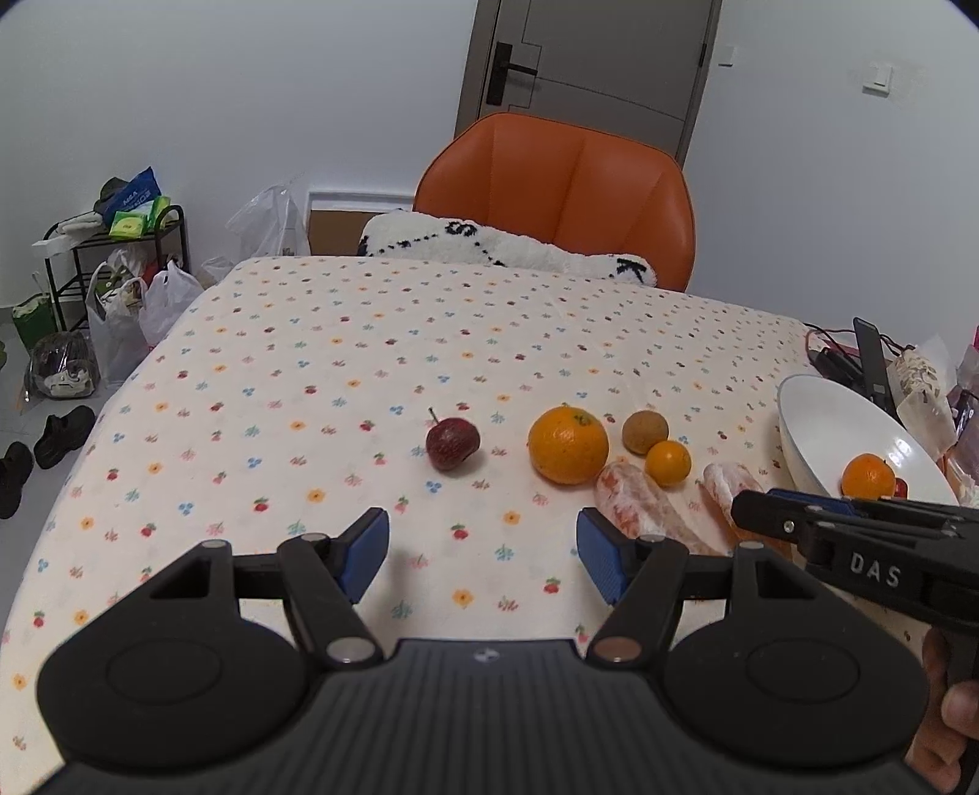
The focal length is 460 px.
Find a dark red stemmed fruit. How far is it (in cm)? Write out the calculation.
Pixel: (453, 437)
Opposite edges: (426, 439), (479, 445)
Size in the image = √((479 − 426)² + (445 − 439)²) = 53 px
Actual size ≈ 2.6 cm
Depth = focal length × actual size ÷ size in the image = 460 × 2.6 ÷ 53 = 22.6 cm
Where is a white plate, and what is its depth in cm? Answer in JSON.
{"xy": [827, 423], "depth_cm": 29.4}
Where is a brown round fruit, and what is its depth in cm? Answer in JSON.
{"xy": [643, 428], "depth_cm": 24.4}
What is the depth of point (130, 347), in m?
1.143
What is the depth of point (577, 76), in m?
1.264
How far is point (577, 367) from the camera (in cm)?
31.8
